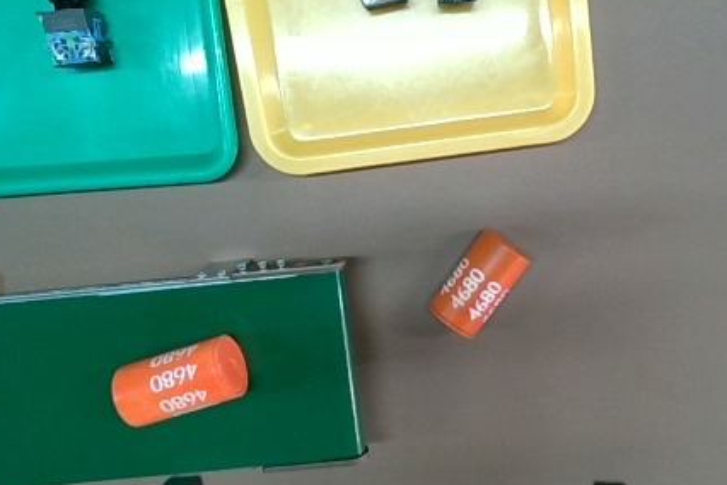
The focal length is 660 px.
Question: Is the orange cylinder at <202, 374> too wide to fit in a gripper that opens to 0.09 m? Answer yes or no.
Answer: No

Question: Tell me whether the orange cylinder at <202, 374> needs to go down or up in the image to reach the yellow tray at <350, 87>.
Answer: up

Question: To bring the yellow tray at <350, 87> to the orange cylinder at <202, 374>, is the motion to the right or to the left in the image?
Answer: left

